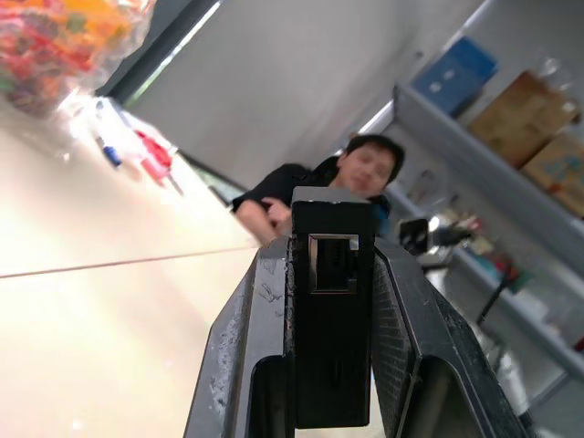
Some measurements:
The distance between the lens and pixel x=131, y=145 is 21.0 in.
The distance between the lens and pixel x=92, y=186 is 15.7 in.
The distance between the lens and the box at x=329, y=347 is 3.4 in.
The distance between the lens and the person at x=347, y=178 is 42.7 in.
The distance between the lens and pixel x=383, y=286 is 3.1 in.
